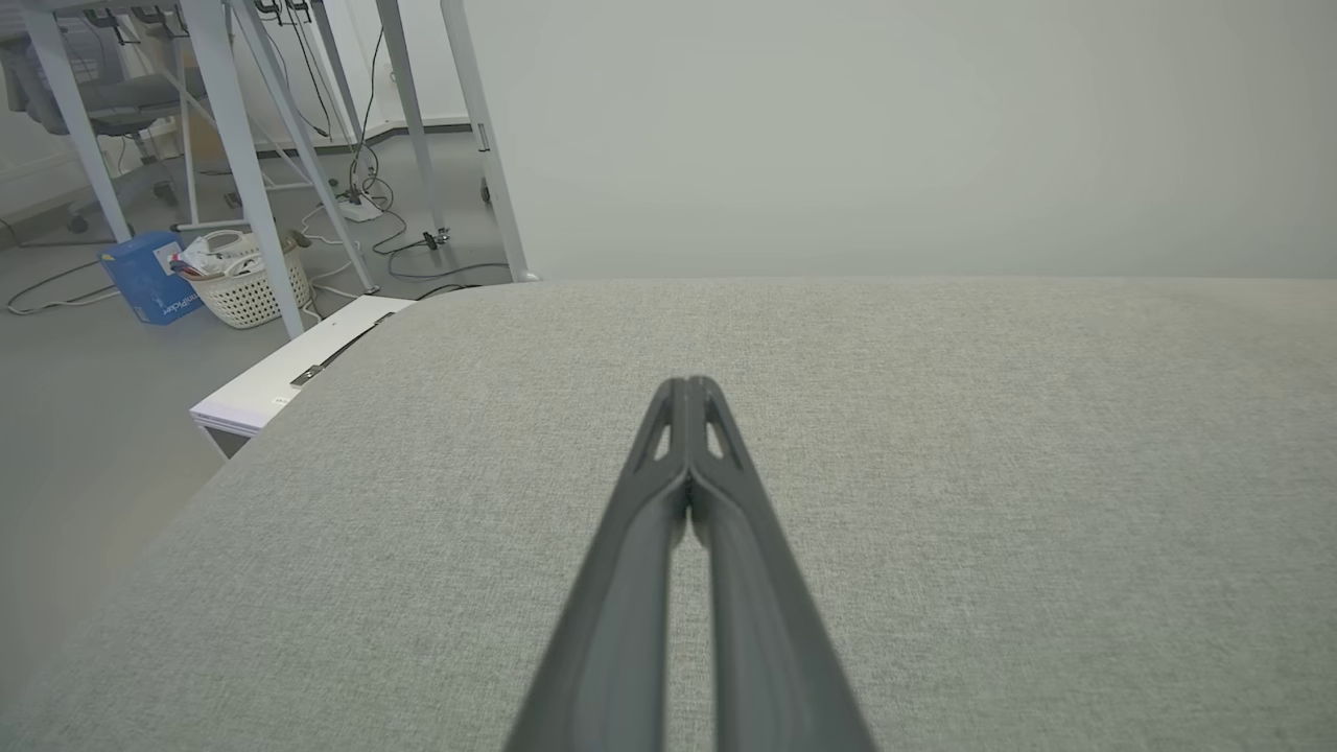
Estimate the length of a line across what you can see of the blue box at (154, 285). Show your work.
Real size ~ 23.4 cm
Endpoints: (135, 237), (169, 323)
Apparent size = sqrt((169 - 135)**2 + (323 - 237)**2) = 92 px
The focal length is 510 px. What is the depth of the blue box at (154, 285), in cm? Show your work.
Distance = focal length * real size / apparent size = 510 * 23.4 / 92 = 129.7 cm
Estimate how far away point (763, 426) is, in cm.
29.5
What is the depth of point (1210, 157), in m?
0.539
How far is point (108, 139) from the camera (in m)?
1.971
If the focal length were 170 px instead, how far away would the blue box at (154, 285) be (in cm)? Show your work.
Distance = focal length * real size / apparent size = 170 * 23.4 / 92 = 43.2 cm
